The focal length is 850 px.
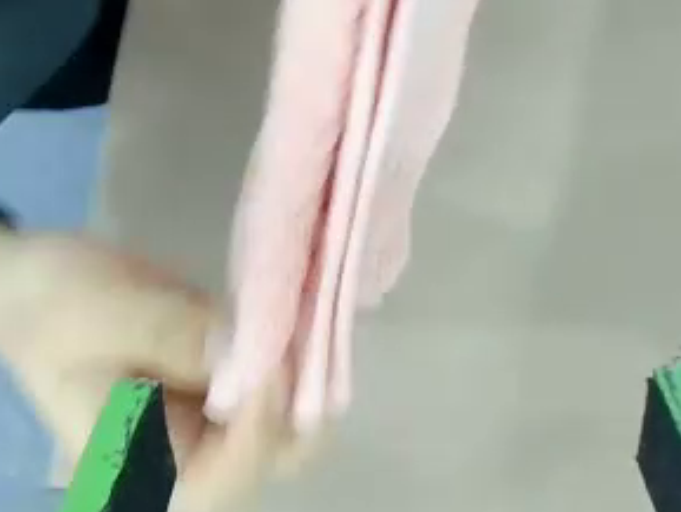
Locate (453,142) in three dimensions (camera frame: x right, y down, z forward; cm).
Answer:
(7.9, -7.9, 58.9)

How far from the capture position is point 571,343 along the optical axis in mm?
585

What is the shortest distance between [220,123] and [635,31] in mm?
308

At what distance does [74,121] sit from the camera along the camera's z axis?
65.18 inches

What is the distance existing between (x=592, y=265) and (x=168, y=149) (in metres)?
0.325

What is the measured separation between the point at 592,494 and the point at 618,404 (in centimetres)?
7.1

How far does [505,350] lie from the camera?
59.6 cm

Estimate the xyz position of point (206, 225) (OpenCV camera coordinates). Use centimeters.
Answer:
(-10.1, -2.2, 64.0)

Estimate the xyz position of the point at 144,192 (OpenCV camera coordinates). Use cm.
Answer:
(-15.1, -4.7, 64.9)

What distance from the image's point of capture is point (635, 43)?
55.2cm

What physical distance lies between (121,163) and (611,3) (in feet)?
1.268

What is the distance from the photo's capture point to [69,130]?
1660 mm

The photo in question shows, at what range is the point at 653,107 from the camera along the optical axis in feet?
1.817

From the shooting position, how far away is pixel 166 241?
2.128 feet

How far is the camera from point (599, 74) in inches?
22.06

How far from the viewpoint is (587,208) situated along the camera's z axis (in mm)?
573

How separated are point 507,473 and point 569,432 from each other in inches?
2.12
